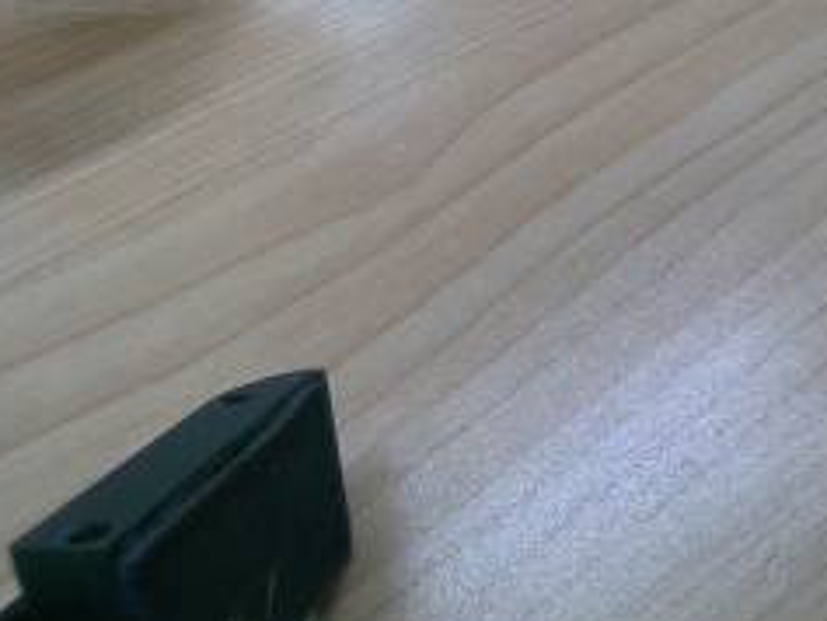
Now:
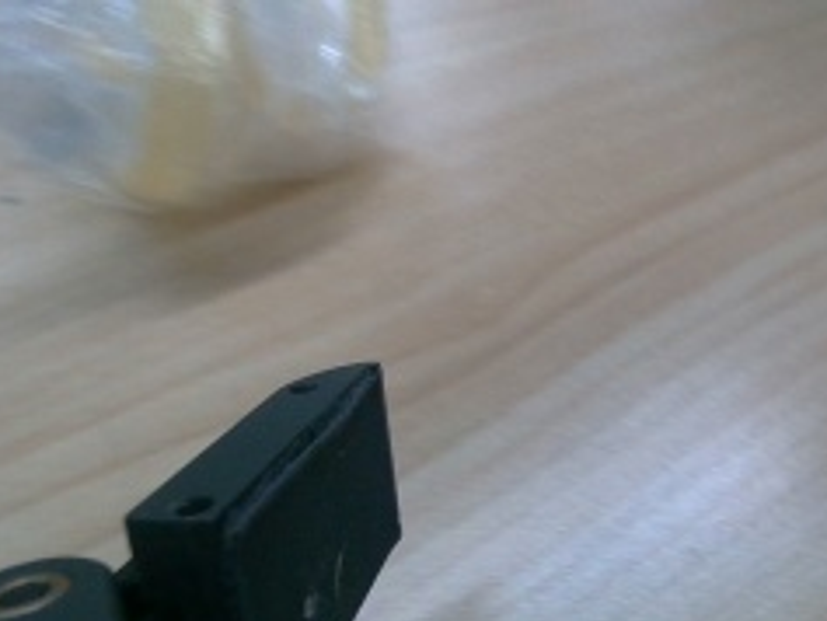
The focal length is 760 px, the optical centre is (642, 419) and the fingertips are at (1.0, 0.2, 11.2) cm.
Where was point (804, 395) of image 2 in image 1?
[823, 247]
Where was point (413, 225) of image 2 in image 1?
[293, 68]
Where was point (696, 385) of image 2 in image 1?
[680, 242]
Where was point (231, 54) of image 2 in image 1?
out of view
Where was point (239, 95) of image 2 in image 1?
out of view
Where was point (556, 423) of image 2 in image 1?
[498, 307]
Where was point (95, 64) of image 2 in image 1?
out of view
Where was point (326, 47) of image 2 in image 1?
out of view
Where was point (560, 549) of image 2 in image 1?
[512, 472]
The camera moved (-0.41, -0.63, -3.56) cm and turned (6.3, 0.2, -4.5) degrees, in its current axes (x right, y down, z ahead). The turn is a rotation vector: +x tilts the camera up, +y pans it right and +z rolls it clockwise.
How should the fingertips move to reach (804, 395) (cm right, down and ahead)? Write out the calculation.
Same point in image 1: (823, 247)
Lens distortion: small
Without the rotation = (823, 247) rotated by (-6.3, -0.2, 4.5) degrees = (827, 347)
Disparity in y = 347 − 395 = -48 px
Pixels from centre = 347 − 419 = -72 px
Depth = (focal length × move down − pixels from centre × move ahead) / disparity = (760 × (-0.63) − (-72) × (-3.56)) / (-48) = (-478.8 − 256.32) / (-48) = -735.12 / (-48) = 15.3 cm
Right of the camera = (x − centre x) × depth / focal length = (804 − 642) × 15.3 / 760 = 3.3 cm
Down from the camera = (y − centre y) × depth / focal length = (395 − 419) × 15.3 / 760 = -0.5 cm
Offset = (right, down, depth) − fingertips = (3.3, -0.5, 15.3) − (1.0, 0.2, 11.2) = (2.3, -0.7, 4.1) cm
Would closing now pinch that exact spot? no
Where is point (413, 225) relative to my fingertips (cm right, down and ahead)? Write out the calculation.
Same point in image 1: (293, 68)
Lens distortion: small
Without the rotation = (293, 68) rotated by (-6.3, -0.2, 4.5) degrees = (330, 140)
Disparity in y = 140 − 225 = -85 px
Pixels from centre = 140 − 419 = -279 px
Depth = (focal length × move down − pixels from centre × move ahead) / disparity = (760 × (-0.63) − (-279) × (-3.56)) / (-85) = (-478.8 − 993.24) / (-85) = -1472.04 / (-85) = 17.3 cm
Right of the camera = (x − centre x) × depth / focal length = (413 − 642) × 17.3 / 760 = -5.2 cm
Down from the camera = (y − centre y) × depth / focal length = (225 − 419) × 17.3 / 760 = -4.4 cm
Offset = (right, down, depth) − fingertips = (-5.2, -4.4, 17.3) − (1.0, 0.2, 11.2) = (-6.2, -4.6, 6.1) cm
Would closing now pinch that exact spot? no
